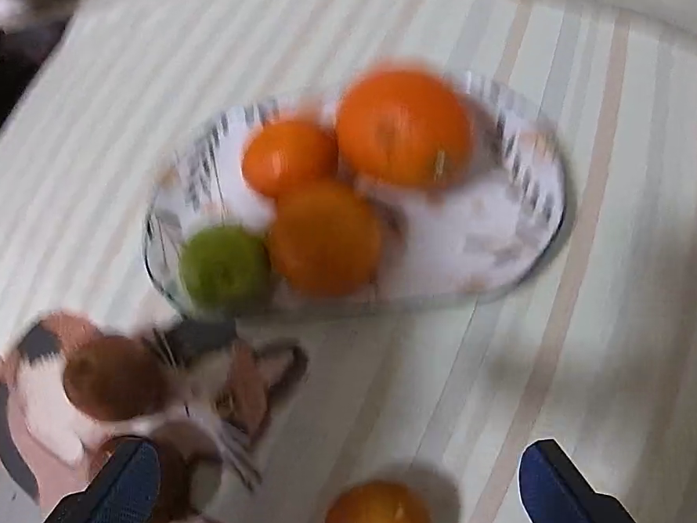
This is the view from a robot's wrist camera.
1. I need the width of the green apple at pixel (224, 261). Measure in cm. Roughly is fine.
5 centimetres or so.
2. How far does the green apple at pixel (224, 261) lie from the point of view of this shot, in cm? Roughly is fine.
26 centimetres.
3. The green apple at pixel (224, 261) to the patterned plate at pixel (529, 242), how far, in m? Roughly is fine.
Roughly 0.17 metres.
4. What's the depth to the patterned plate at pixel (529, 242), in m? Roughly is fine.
Roughly 0.26 metres.
